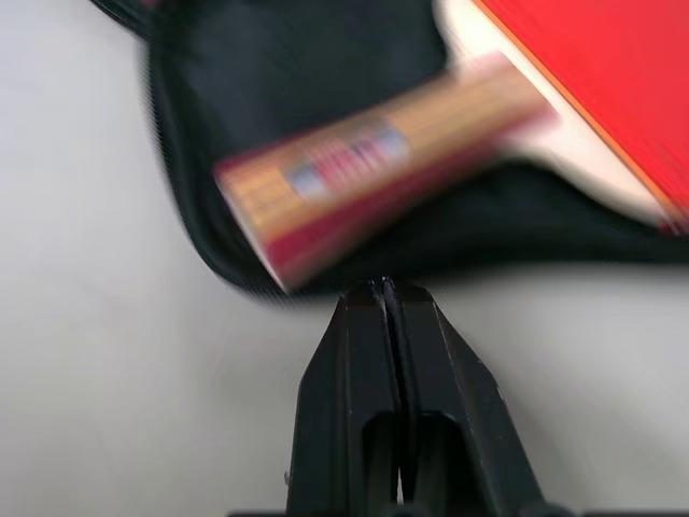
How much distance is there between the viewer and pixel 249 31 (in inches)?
5.78

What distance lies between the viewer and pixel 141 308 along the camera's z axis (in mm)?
115

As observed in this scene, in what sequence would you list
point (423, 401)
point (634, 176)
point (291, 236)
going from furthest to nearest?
point (634, 176) > point (291, 236) > point (423, 401)

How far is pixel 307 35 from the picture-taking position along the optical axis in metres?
0.150

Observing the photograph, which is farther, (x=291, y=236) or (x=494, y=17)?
(x=494, y=17)

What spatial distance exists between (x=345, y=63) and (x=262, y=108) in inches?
1.61

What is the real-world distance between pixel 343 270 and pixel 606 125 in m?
0.116

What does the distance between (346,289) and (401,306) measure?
0.029m

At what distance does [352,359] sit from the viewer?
0.067m

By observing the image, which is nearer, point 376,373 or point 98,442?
point 376,373

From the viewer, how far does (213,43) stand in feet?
0.471

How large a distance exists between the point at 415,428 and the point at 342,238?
0.178 feet

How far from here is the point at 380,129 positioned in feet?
0.375

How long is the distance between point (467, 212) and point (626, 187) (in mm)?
67

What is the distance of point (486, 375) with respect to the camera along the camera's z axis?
67mm

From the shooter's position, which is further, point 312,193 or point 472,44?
point 472,44

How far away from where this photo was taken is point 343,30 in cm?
15.2

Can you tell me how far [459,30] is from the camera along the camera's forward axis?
0.515 feet

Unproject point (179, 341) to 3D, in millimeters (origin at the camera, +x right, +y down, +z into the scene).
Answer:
(-42, 22, 111)

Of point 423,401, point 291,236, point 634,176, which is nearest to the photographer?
point 423,401

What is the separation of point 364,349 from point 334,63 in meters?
0.113

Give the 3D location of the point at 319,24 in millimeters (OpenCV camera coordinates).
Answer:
(-7, -85, 152)

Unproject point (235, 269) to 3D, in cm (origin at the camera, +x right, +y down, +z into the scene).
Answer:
(-2.8, 0.3, 11.4)
